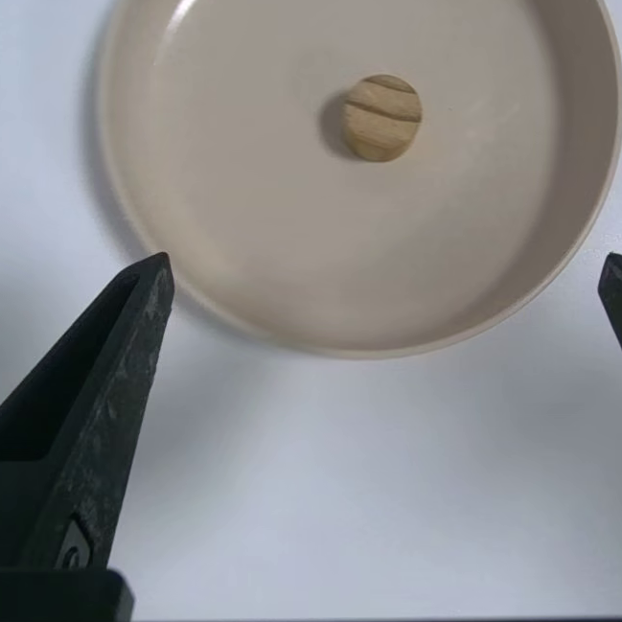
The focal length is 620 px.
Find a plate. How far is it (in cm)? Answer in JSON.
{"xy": [205, 183], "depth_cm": 27.6}
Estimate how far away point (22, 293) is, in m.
0.279
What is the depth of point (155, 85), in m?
0.269
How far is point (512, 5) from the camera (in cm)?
27.5
